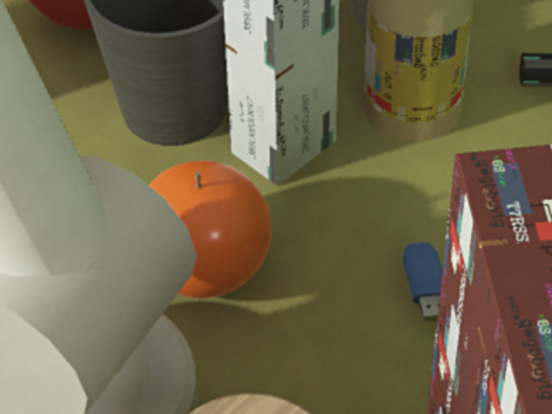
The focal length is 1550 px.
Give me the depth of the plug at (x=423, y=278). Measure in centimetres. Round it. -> 76 centimeters
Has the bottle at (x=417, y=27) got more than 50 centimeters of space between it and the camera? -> yes
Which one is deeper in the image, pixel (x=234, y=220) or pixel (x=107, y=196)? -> pixel (x=234, y=220)
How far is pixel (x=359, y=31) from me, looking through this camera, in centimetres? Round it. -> 89 centimeters
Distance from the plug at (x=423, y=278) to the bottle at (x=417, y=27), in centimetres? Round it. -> 12 centimeters
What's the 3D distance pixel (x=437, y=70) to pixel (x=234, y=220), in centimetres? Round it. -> 14 centimeters
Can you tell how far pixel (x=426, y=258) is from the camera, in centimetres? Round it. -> 77 centimeters
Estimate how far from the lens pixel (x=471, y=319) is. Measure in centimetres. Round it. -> 56 centimeters
